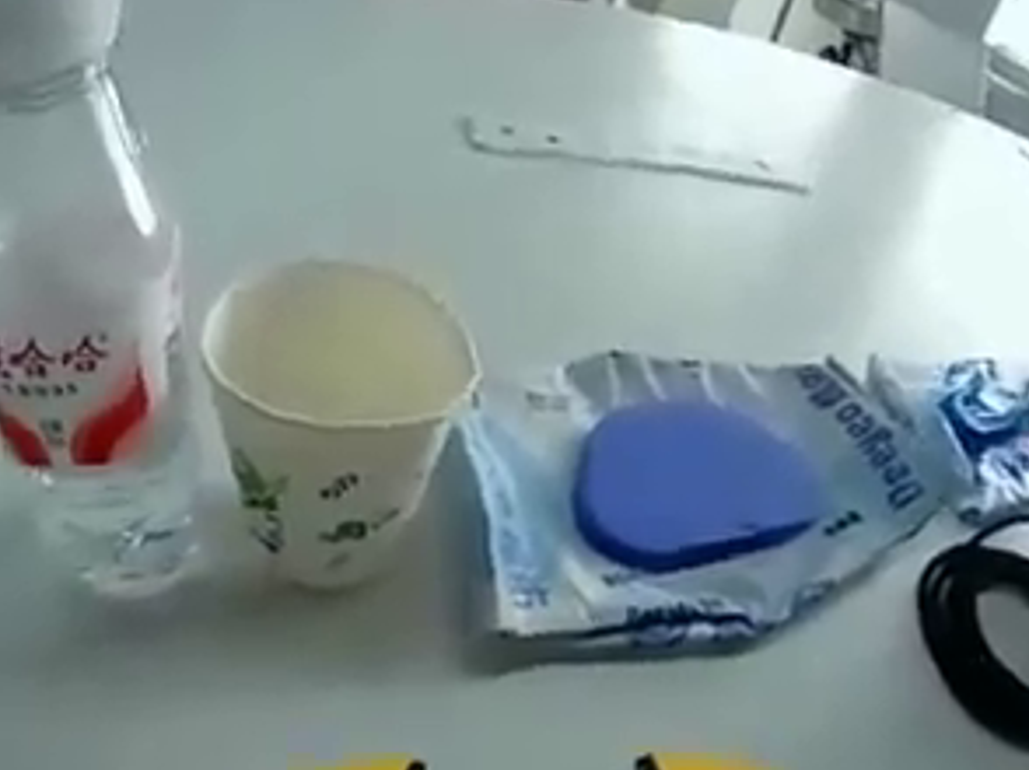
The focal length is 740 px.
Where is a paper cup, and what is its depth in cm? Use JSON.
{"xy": [344, 372], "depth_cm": 20.7}
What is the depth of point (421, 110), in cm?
50.6
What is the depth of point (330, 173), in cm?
41.0
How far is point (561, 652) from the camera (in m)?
0.22
